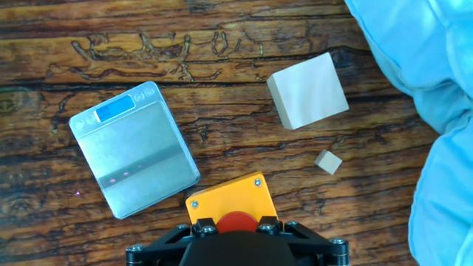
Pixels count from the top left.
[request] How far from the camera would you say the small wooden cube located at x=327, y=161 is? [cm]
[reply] Estimated at 37.3 cm.
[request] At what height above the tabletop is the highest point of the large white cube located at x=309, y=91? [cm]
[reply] It reaches 6.2 cm.
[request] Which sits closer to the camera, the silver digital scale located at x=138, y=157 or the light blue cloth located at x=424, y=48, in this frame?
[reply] That's the light blue cloth.
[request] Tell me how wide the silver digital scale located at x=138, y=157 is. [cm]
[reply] 10.6 cm
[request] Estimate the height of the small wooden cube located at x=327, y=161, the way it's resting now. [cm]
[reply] It stands 2.1 cm high.
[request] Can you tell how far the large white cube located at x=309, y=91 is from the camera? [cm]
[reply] 32.8 cm, roughly.
